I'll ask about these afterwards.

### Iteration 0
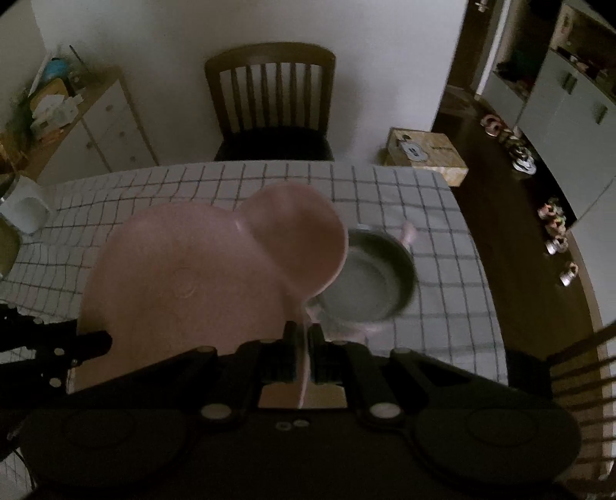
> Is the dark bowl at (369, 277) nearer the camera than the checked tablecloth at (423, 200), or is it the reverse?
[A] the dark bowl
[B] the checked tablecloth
[A]

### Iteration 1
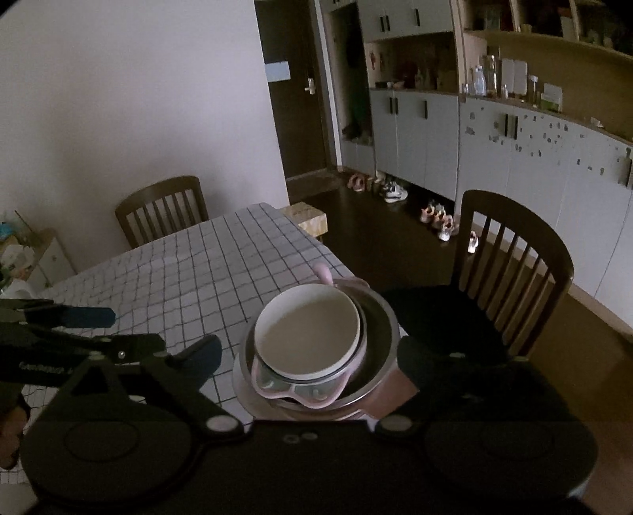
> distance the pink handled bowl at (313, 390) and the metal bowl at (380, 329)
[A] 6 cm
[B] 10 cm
[B]
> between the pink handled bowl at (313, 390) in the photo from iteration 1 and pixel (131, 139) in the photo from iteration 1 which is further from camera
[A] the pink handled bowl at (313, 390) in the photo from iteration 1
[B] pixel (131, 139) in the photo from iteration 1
[B]
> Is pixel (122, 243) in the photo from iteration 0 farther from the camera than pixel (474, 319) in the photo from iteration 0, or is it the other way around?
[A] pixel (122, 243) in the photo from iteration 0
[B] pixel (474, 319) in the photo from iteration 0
[B]
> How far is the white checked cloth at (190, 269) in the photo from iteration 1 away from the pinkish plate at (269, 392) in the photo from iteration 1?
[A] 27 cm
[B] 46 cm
[B]
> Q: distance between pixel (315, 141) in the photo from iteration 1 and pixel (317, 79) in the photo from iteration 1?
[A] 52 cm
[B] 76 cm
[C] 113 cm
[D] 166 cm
[B]
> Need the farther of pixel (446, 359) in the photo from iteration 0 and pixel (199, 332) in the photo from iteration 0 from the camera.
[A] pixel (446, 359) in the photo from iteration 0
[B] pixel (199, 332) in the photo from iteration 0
[A]
